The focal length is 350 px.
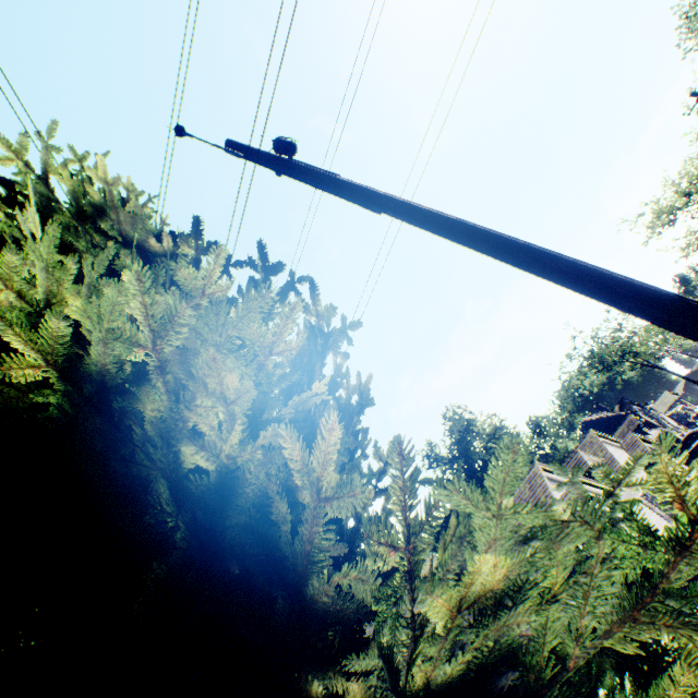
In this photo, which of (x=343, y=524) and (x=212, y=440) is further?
(x=343, y=524)

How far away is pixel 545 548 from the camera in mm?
1077

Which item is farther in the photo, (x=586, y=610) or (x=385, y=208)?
(x=385, y=208)

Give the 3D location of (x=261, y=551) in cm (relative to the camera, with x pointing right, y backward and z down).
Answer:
(-35, -140, 81)

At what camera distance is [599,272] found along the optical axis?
2.36 meters

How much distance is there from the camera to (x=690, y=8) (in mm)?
15469

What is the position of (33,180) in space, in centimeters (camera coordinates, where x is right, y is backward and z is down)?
(-314, -347, -168)

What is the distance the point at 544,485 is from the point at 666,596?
24.3 m

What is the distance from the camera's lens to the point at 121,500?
4.36 feet

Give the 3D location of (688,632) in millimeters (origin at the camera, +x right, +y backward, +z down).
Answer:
(933, -958, 777)

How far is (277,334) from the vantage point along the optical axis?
2127 mm

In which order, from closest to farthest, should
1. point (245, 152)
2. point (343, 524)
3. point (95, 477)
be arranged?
point (95, 477)
point (343, 524)
point (245, 152)

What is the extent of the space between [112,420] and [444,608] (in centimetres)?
135

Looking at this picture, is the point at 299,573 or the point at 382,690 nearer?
the point at 382,690

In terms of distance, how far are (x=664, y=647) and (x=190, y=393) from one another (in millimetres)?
3121

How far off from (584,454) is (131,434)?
34.9 metres

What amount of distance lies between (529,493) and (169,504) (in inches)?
1058

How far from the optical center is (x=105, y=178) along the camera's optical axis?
3541mm

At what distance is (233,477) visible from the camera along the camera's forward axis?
144 centimetres

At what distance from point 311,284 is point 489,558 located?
8.39 ft

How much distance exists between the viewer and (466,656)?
3.86 feet

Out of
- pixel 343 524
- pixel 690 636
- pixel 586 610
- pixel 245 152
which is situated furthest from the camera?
pixel 245 152

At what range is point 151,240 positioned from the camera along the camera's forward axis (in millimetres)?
3775
